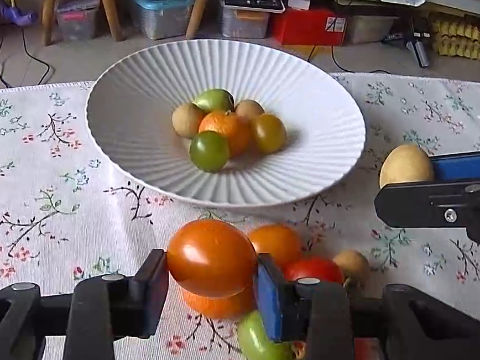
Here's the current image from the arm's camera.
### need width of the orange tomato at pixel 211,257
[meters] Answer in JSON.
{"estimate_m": 0.03}

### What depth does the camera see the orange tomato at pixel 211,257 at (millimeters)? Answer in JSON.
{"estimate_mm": 143}

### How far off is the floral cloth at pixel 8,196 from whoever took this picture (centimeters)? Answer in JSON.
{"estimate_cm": 27}

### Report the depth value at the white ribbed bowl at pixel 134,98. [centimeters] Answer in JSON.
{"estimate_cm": 32}

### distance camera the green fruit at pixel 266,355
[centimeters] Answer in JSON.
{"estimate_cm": 18}

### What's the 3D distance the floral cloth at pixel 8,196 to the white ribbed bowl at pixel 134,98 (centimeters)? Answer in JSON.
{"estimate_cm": 12}

